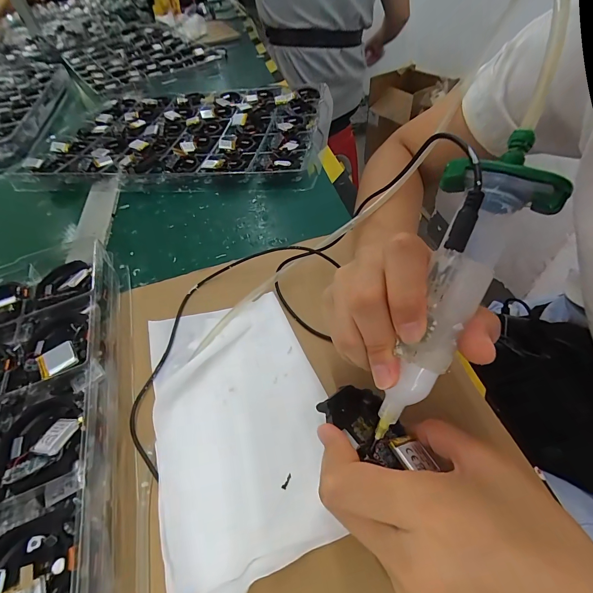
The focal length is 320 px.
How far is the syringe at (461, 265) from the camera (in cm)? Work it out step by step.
Edge pixels: (563, 177), (375, 440)
Physical span ≈ 14.6 cm
Span in pixels = sqrt((563 - 375)^2 + (440 - 177)^2) = 323 px
Depth = focal length * physical span / span in pixels = 320 * 14.6 / 323 = 14.5 cm
